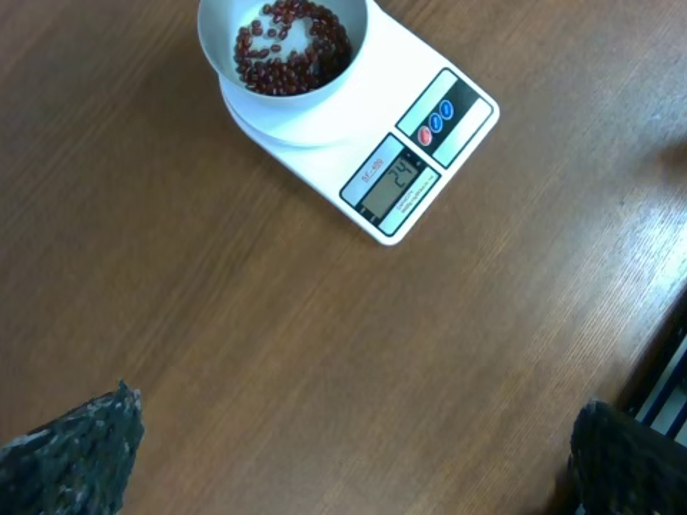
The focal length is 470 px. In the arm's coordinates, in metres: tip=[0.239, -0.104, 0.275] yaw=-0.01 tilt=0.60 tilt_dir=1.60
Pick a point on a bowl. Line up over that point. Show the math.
Bowl: at (215, 33)
Spot straight below the gripper: (372, 348)
Error right in the picture ≈ -0.115 m
Error up in the picture ≈ 0.229 m
Picture right, in the arm's axes = (cos(yaw), sin(yaw)) = (cos(-0.01), sin(-0.01)) = (1.000, -0.010)
Picture up, in the arm's axes = (-sin(yaw), cos(yaw)) = (0.010, 1.000)
Move = error right · picture right + error up · picture up = -0.115 · (1.000, -0.010) + 0.229 · (0.010, 1.000) = (-0.113, 0.230) m
Goal = tip + move = (0.239, -0.104) + (-0.113, 0.230) = (0.126, 0.126) m
Length of the move = √((-0.113)² + 0.230²) = 0.256 m
Lined up before the move (within 0.02 m)? 0.256 ≥ 0.02, so no
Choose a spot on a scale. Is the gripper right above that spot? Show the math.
Scale: at (378, 145)
Spot straight below the gripper: (372, 348)
Error right in the picture ≈ 0.004 m
Error up in the picture ≈ 0.163 m
Picture right, in the arm's axes = (cos(yaw), sin(yaw)) = (cos(-0.01), sin(-0.01)) = (1.000, -0.010)
Picture up, in the arm's axes = (-sin(yaw), cos(yaw)) = (0.010, 1.000)
Move = error right · picture right + error up · picture up = 0.004 · (1.000, -0.010) + 0.163 · (0.010, 1.000) = (0.006, 0.163) m
Goal = tip + move = (0.239, -0.104) + (0.006, 0.163) = (0.245, 0.059) m
Length of the move = √(0.006² + 0.163²) = 0.163 m
Lined up (within 0.02 m)? 0.163 ≥ 0.02, so no
